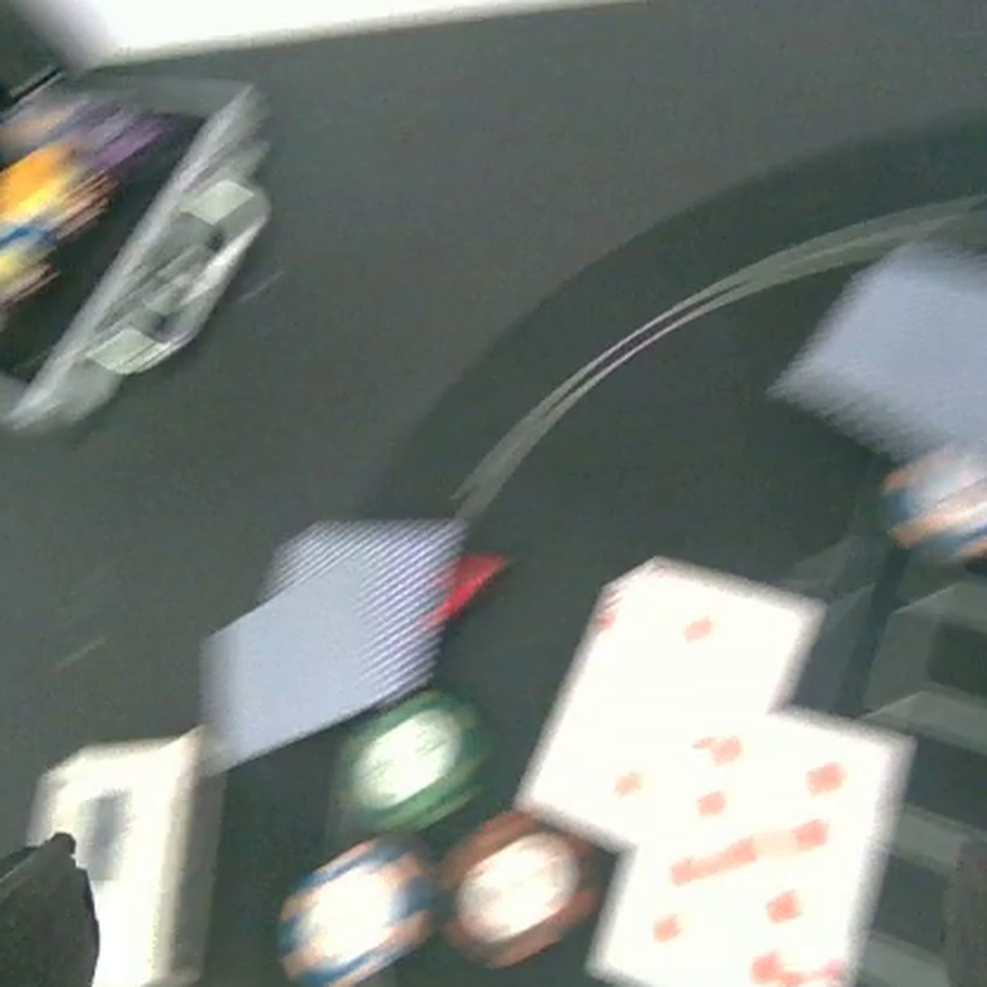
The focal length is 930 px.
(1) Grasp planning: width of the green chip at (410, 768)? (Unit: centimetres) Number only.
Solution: 4.1
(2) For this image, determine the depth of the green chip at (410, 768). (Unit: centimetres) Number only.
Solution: 31.6
